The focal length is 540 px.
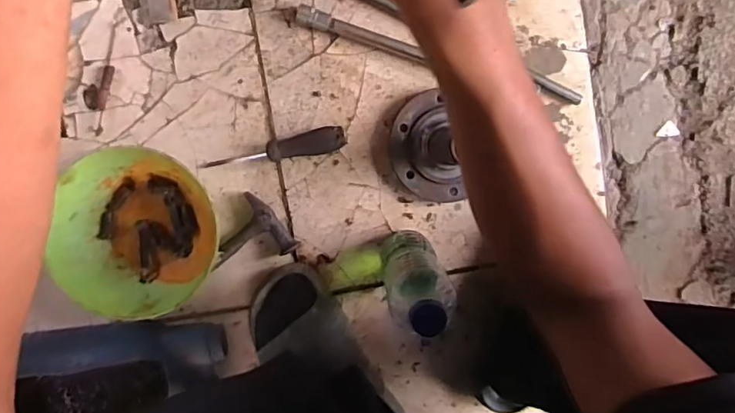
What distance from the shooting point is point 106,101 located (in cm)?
62.7

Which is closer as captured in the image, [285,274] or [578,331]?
[578,331]

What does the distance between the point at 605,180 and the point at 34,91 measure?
2.051ft

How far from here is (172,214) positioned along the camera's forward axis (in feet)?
2.10

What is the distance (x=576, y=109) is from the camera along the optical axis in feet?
2.15

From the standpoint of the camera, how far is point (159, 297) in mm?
625

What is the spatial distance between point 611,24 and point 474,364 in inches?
17.59

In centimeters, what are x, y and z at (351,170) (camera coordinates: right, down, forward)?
(-2.0, -4.4, 65.4)

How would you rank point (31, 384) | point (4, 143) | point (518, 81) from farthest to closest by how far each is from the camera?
point (31, 384), point (518, 81), point (4, 143)

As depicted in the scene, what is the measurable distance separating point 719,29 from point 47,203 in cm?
73.6

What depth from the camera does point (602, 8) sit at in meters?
0.65

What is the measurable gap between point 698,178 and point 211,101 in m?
0.61

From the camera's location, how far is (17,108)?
242mm

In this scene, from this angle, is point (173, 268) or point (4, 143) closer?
point (4, 143)

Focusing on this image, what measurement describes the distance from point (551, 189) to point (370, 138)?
339 mm

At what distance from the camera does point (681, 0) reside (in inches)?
25.74

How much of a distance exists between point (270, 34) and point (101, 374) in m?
0.46

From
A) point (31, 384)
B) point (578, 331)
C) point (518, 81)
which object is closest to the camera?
point (518, 81)

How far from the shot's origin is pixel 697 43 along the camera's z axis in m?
0.66

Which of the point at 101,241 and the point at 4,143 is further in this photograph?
the point at 101,241

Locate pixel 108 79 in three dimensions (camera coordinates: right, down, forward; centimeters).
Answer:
(-30.5, -15.0, 62.6)

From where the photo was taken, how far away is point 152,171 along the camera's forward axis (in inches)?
24.83

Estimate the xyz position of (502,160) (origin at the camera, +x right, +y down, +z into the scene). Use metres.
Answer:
(0.082, -0.028, 0.326)
